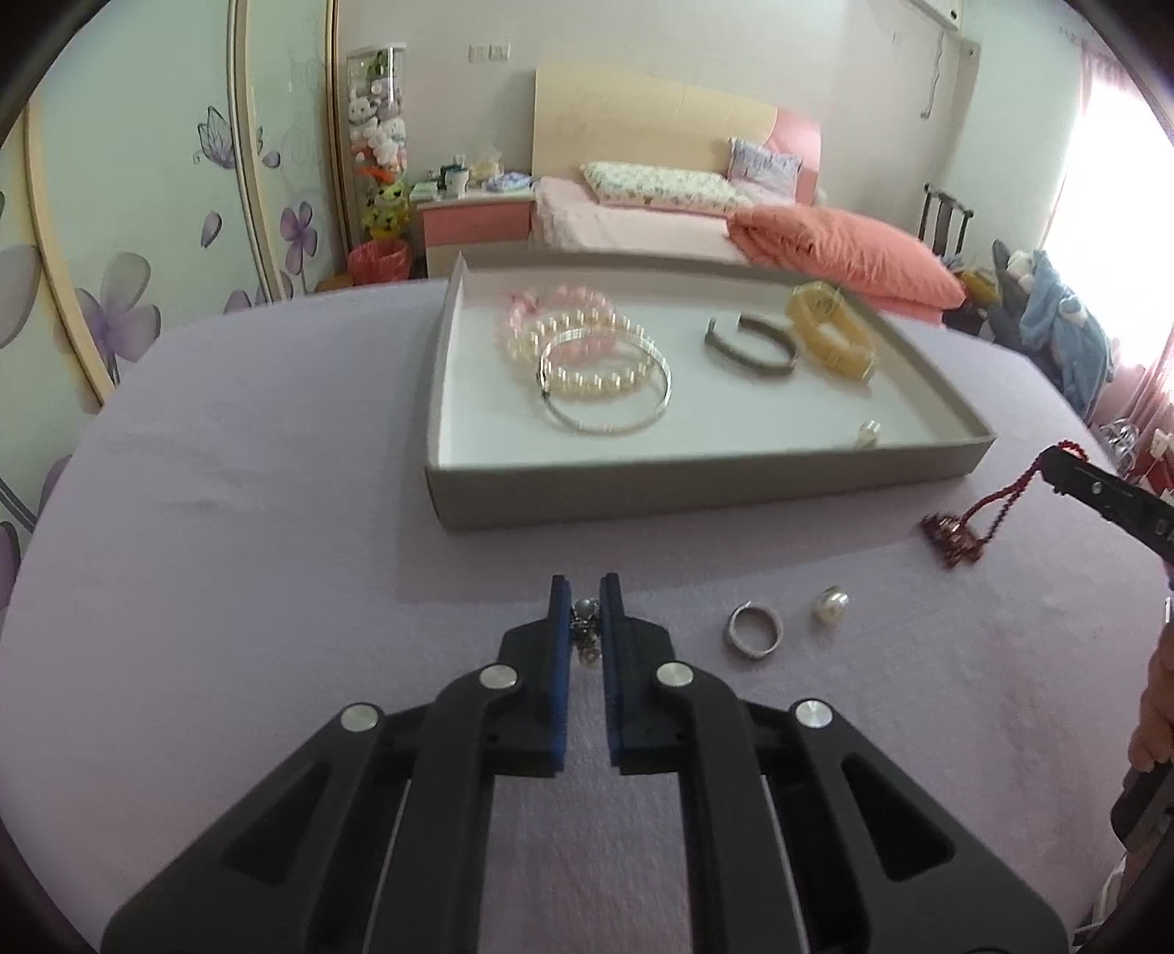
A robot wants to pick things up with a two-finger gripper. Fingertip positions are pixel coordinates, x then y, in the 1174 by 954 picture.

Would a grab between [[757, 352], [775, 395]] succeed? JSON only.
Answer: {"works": true}

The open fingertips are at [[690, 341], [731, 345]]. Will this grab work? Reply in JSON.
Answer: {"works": true}

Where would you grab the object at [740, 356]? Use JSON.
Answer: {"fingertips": [[712, 374], [747, 349]]}

